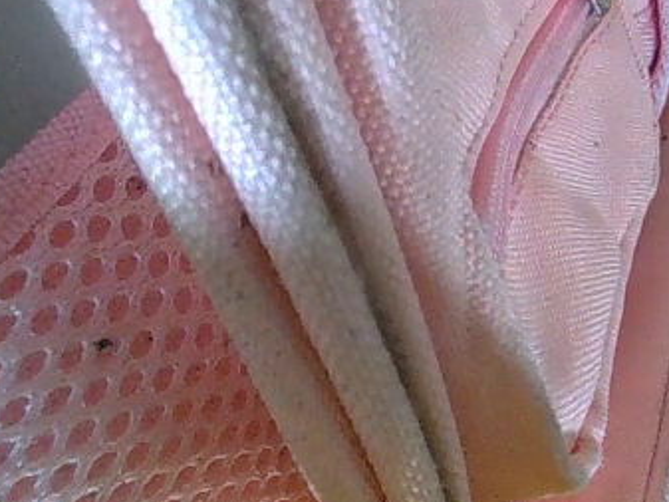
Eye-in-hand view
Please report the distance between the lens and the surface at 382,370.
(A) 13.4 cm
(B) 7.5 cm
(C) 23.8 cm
(B)
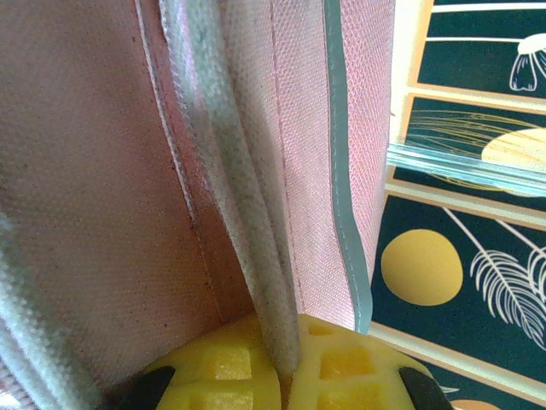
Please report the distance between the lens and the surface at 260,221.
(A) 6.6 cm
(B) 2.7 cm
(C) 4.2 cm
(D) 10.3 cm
(A)
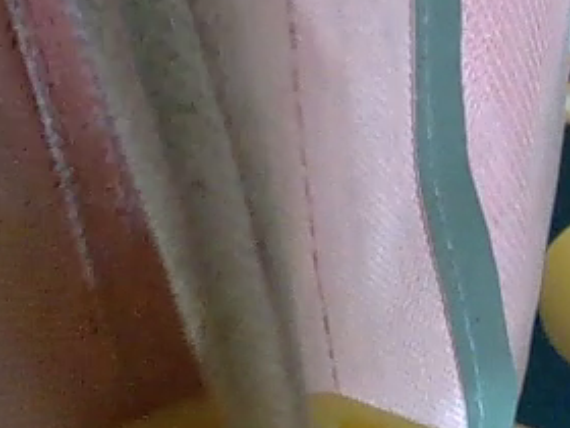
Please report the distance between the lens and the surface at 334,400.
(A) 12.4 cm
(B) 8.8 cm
(B)
